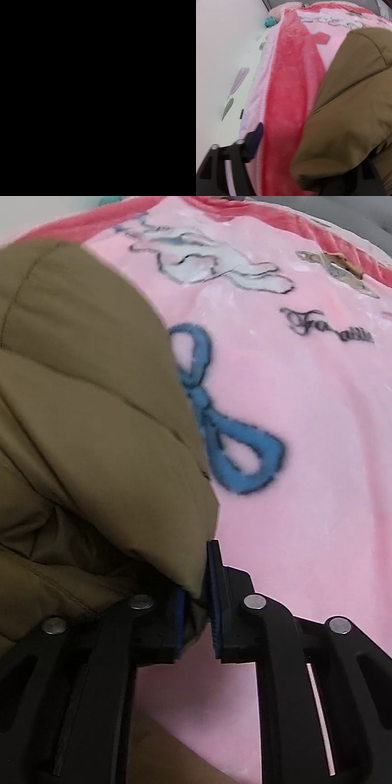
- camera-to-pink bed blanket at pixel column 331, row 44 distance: 209 mm
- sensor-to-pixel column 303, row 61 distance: 195 mm
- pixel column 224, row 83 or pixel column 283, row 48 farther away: Pixel column 224, row 83
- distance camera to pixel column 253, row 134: 85 mm
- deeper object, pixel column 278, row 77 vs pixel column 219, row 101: Pixel column 219, row 101
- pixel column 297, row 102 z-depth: 151 mm
